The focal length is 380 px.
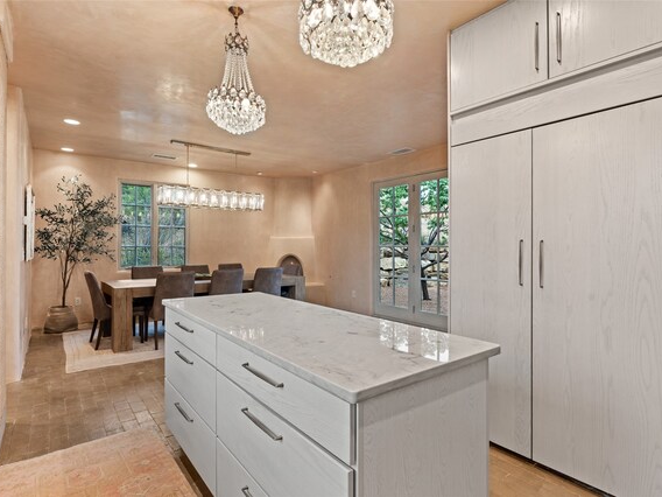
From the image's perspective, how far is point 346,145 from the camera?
5.43 m

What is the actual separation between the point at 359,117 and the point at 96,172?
442cm

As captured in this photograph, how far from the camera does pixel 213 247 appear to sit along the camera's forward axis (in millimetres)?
7227

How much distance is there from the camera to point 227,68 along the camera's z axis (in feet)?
7.61

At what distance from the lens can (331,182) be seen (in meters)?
7.58

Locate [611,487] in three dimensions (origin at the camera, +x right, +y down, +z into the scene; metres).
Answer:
(1.34, 1.14, 1.85)

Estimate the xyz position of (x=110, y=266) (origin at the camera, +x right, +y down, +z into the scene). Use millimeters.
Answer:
(-3602, 294, 6040)

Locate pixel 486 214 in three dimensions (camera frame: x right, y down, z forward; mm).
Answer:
(945, -209, 2323)

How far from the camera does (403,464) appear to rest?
1063mm

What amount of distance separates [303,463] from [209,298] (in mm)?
1517

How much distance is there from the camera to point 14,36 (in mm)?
2528

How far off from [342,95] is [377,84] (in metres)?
0.38

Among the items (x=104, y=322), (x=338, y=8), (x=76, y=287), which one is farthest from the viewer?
(x=76, y=287)

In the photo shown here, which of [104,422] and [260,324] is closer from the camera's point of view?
[260,324]

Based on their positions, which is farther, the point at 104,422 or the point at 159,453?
the point at 104,422

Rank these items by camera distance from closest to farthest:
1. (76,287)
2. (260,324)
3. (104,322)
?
(260,324) → (104,322) → (76,287)

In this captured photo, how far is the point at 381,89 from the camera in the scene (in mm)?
3446

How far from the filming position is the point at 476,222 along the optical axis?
2.38 m

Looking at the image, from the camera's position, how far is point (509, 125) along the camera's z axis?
7.23 feet

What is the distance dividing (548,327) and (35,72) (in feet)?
13.7

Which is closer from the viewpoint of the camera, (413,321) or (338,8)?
(338,8)

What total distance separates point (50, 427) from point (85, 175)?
4457 millimetres

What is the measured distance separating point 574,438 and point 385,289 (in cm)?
461
